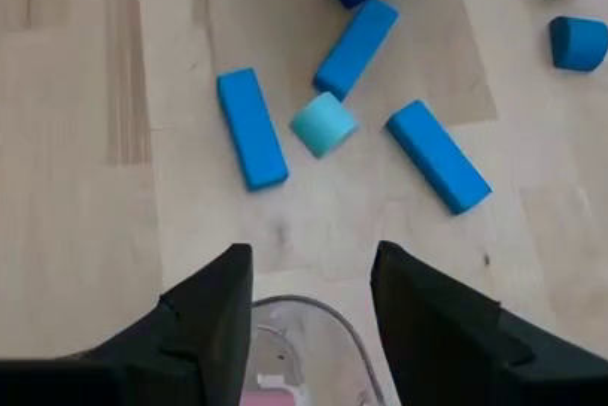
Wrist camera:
Operator: Suppose the photo fades out column by column, beginning on the right. Is the blue block at (416, 130) gone before the middle of the picture?
Robot: Yes
Operator: With scissors working down from the picture's top, which of the blue bar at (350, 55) or the blue block at (416, 130) do they reach first?
Robot: The blue bar
